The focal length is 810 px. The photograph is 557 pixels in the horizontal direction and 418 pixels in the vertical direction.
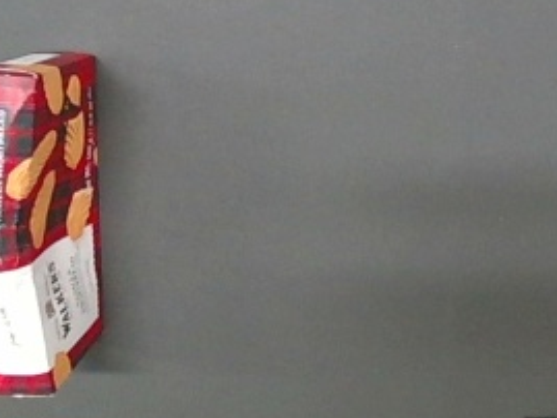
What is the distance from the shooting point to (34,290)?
48.5 cm

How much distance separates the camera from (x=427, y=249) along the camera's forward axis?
562 millimetres

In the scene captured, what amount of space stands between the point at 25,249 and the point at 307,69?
0.684ft

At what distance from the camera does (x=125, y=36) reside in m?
0.531

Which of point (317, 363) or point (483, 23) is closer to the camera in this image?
point (483, 23)

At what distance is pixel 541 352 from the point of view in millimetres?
581

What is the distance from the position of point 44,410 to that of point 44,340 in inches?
7.81

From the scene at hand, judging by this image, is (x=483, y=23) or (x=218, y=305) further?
(x=218, y=305)

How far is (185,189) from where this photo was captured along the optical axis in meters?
0.560

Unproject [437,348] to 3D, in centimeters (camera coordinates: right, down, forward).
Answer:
(11.7, 10.2, 58.5)

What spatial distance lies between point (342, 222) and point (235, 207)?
0.075m

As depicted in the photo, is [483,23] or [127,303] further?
[127,303]

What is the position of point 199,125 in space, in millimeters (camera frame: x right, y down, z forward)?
(-52, -57, 546)

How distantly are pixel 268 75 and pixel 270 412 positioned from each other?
25.1 centimetres

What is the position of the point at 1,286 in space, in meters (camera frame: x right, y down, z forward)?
(-0.167, 0.047, 0.503)

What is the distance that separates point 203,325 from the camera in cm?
58.8

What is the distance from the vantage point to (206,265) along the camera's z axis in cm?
57.5

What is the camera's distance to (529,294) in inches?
22.39

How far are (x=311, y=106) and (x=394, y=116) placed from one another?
0.056m

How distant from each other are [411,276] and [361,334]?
5.7 centimetres

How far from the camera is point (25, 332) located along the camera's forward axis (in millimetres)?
492
